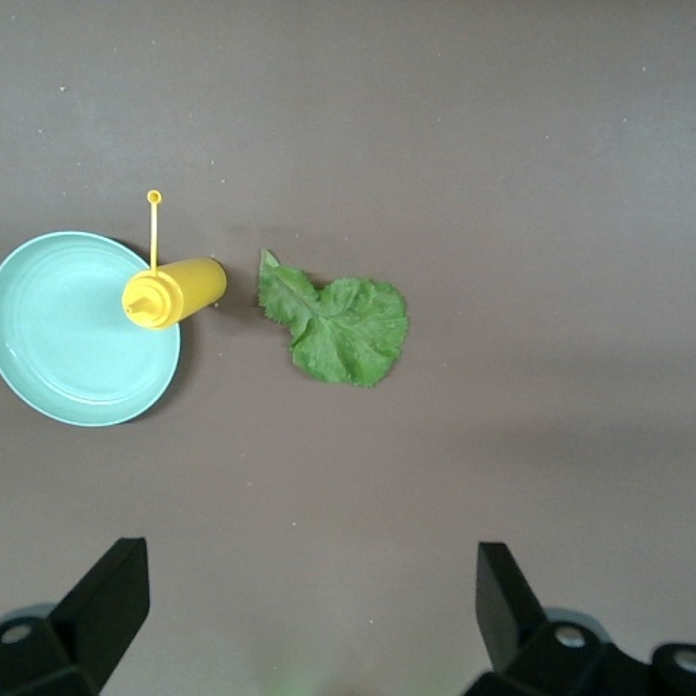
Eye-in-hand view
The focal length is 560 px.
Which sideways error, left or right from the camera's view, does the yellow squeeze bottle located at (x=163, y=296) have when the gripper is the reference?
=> Left
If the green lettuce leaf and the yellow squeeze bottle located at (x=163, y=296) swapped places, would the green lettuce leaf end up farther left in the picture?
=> Yes
